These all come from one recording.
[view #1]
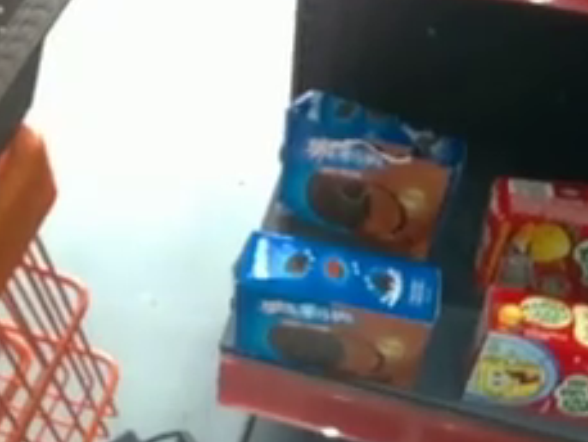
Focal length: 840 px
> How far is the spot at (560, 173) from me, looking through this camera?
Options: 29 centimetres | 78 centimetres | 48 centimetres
78 centimetres
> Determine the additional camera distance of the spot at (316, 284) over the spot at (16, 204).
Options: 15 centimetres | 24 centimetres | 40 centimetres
24 centimetres
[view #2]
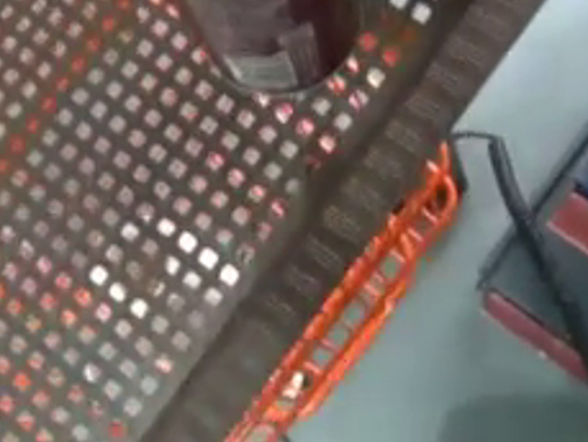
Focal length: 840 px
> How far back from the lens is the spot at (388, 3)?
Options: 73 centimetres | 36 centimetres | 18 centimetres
36 centimetres
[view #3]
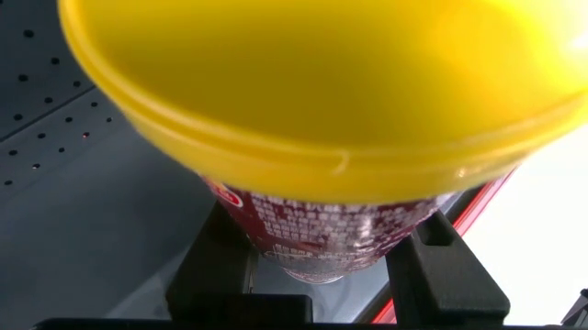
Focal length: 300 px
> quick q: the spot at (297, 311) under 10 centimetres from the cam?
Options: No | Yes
Yes
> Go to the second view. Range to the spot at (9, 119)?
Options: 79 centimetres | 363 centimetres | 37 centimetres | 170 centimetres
37 centimetres
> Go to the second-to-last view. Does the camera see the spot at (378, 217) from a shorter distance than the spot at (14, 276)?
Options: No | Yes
Yes
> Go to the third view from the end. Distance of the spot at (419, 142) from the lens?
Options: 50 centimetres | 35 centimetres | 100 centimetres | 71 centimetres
71 centimetres
